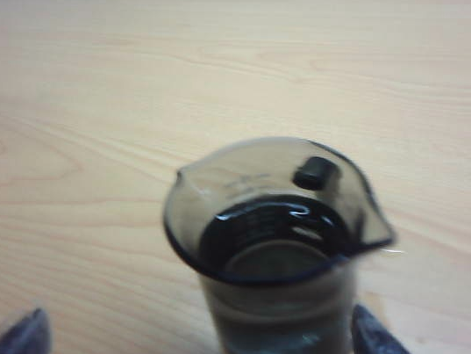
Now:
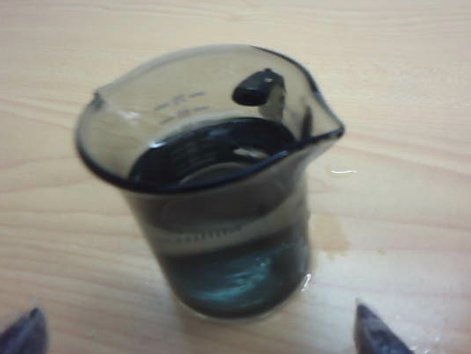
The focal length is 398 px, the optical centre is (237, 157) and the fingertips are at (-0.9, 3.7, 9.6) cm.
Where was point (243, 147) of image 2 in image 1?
[300, 226]
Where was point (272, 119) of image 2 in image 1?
[326, 204]
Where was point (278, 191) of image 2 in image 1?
[329, 287]
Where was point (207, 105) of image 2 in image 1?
[270, 185]
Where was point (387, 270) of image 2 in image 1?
out of view
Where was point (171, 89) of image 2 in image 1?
[241, 170]
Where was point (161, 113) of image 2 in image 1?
[229, 190]
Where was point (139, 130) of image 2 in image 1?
[208, 203]
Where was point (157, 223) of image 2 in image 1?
[221, 299]
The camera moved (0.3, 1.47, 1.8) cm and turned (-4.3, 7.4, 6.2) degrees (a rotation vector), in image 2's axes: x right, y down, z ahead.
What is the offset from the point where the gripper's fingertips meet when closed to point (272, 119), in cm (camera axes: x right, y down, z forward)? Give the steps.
Match in image 1: (326, 204)
Lens distortion: small
Corrected for the turn = (326, 204) rotated by (4.3, -7.4, -6.2) degrees = (276, 166)
Shift in y = 166 - 119 = 47 px
Pixels from centre = 166 - 157 = 9 px
Depth = (focal length * move down - pixels from centre * move ahead) / shift = (398 * 1.47 - 9 * 1.8) / 47 = (585.06 - 16.2) / 47 = 568.86 / 47 = 12.1 cm
Right of the camera = (x - centre x) * depth / focal length = (272 - 237) * 12.1 / 398 = 1.1 cm
Down from the camera = (y - centre y) * depth / focal length = (119 - 157) * 12.1 / 398 = -1.2 cm
Offset = (right, down, depth) - fingertips = (1.1, -1.2, 12.1) - (-0.9, 3.7, 9.6) = (2.0, -4.9, 2.5) cm
Would the fingertips close on that exact spot? no
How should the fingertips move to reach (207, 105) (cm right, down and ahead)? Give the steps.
Match in image 1: (270, 185)
Lens distortion: small
Corrected for the turn = (270, 185) rotated by (4.3, -7.4, -6.2) degrees = (220, 154)
Shift in y = 154 - 105 = 49 px
Pixels from centre = 154 - 157 = -3 px
Depth = (focal length * move down - pixels from centre * move ahead) / shift = (398 * 1.47 - (-3) * 1.8) / 49 = (585.06 - (-5.4)) / 49 = 590.46 / 49 = 12.1 cm
Right of the camera = (x - centre x) * depth / focal length = (207 - 237) * 12.1 / 398 = -0.9 cm
Down from the camera = (y - centre y) * depth / focal length = (105 - 157) * 12.1 / 398 = -1.6 cm
Offset = (right, down, depth) - fingertips = (-0.9, -1.6, 12.1) - (-0.9, 3.7, 9.6) = (0.0, -5.3, 2.5) cm
Would the fingertips close on that exact spot? no
